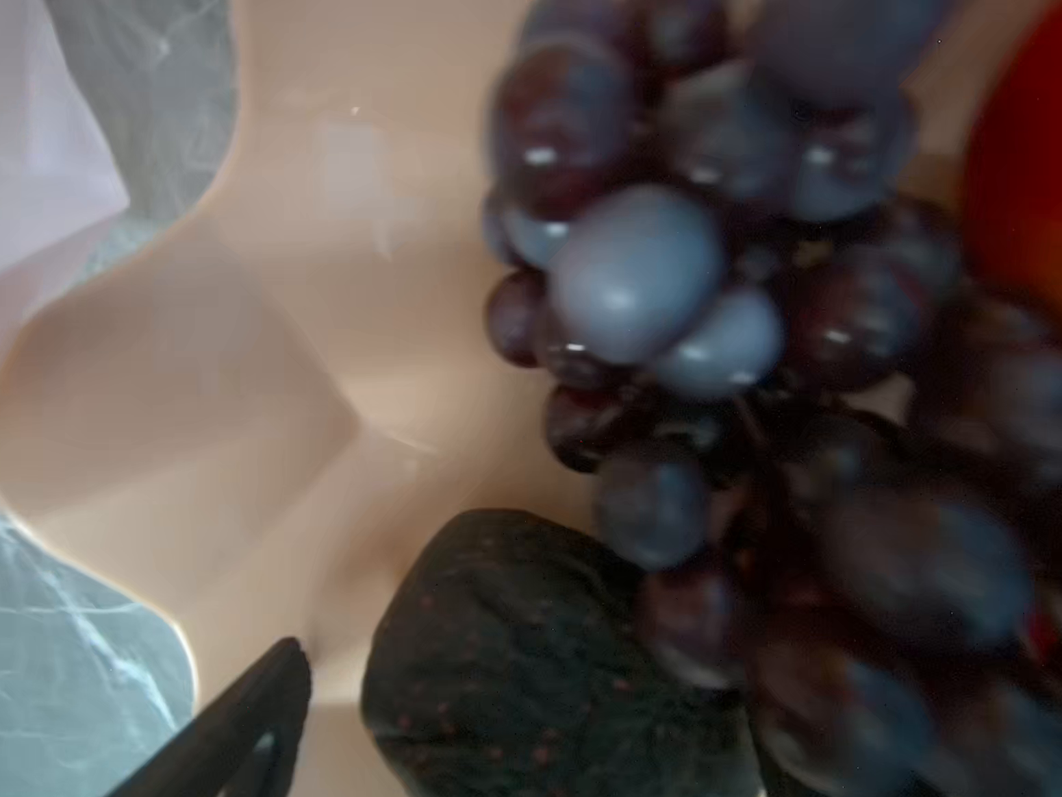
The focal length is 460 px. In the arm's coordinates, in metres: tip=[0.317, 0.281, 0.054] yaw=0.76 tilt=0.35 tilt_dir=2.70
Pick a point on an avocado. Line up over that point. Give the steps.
Avocado: pixel (531, 676)
Going straight down, the gripper lands at: (536, 664)
Gap right in the picture ≈ 0.002 m
Gap up in the picture ≈ 0.014 m (measured in the arm's xy plane; from this camera angle, the point appears below the landing spot)
Picture right, in the arm's axes = (cos(yaw), sin(yaw)) = (cos(0.76), sin(0.76)) = (0.725, 0.689)
Picture up, in the arm's axes = (-sin(yaw), cos(yaw)) = (-0.689, 0.725)
Move = gap right × picture right + gap up × picture up = 0.002 × (0.725, 0.689) + 0.014 × (-0.689, 0.725) = (-0.008, 0.012) m
New position = tip + move = (0.317, 0.281) + (-0.008, 0.012) = (0.309, 0.293) m
Distance to move = √((-0.008)² + 0.012²) = 0.014 m
Lined up before the move (within 0.02 m)? 0.014 < 0.02, so yes
